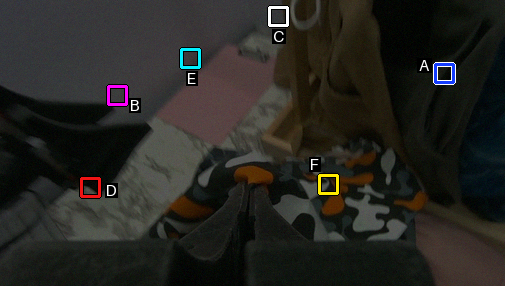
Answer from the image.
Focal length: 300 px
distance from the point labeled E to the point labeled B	22.2 cm
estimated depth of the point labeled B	71.0 cm
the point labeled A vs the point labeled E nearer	the point labeled A
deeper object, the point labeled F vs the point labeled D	the point labeled F
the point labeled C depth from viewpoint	85.5 cm
